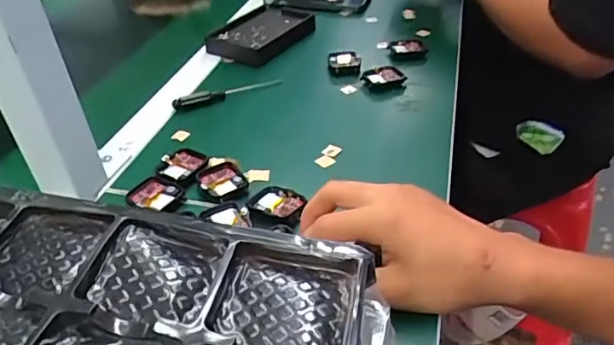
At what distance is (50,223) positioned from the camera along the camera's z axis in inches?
9.53

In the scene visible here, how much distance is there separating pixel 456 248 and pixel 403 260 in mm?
35

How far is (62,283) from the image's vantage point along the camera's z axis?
215mm

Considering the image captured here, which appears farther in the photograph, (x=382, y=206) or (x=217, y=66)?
(x=217, y=66)

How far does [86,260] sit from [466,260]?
0.721ft

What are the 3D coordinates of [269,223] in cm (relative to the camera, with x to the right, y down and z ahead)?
(-2.9, 3.9, 39.5)

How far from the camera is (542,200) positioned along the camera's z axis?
84.3 centimetres

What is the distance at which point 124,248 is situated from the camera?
0.217 m

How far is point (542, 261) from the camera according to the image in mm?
334

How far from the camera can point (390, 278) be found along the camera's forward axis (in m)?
0.322

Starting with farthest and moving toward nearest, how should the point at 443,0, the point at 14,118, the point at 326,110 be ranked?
the point at 443,0 → the point at 326,110 → the point at 14,118

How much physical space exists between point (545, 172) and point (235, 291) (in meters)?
0.718

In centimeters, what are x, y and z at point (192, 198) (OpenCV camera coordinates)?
(-9.8, 2.2, 43.5)

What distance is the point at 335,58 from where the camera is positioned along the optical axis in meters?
0.619

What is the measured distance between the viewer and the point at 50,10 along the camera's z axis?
2.002 meters

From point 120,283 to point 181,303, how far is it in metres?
0.028

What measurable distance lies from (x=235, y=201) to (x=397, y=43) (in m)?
0.342

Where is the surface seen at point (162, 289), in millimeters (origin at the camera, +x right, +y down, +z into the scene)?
(-58, 47, 204)

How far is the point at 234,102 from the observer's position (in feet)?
1.915

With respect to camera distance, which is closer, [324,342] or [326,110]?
[324,342]

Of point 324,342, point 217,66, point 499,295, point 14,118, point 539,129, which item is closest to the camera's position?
point 324,342

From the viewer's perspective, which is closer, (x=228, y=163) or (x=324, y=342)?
(x=324, y=342)

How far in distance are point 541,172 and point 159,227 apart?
72.0 centimetres
